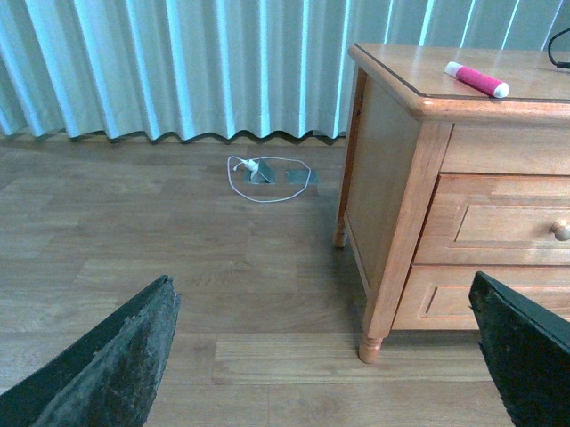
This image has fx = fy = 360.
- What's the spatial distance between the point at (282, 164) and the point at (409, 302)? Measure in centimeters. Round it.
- 98 centimeters
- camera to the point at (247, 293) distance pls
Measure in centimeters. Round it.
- 84 centimeters
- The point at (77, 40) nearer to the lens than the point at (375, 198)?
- No
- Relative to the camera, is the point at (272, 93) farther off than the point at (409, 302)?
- Yes
